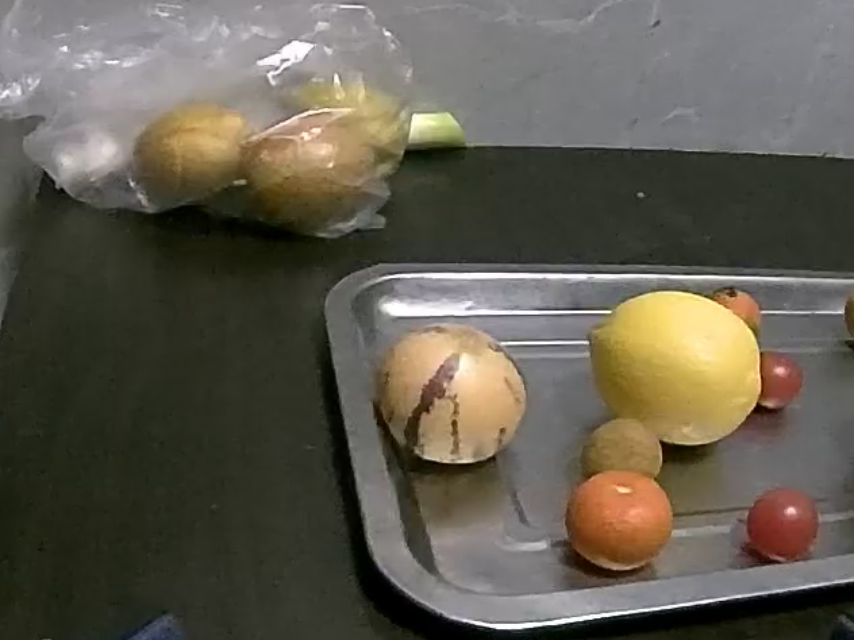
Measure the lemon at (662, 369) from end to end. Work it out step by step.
True span: about 6.2 cm
Opposite edges: (591, 369), (760, 369)
Apparent span = 760 - 591 = 169 px
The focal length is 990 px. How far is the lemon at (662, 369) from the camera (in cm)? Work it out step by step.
Distance = focal length * true span / apparent span = 990 * 6.2 / 169 = 36.3 cm
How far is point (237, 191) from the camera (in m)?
0.468
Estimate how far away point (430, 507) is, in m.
0.325
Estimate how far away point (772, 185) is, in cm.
62.0
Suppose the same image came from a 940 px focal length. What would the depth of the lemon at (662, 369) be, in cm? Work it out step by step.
Distance = focal length * true span / apparent span = 940 * 6.2 / 169 = 34.5 cm
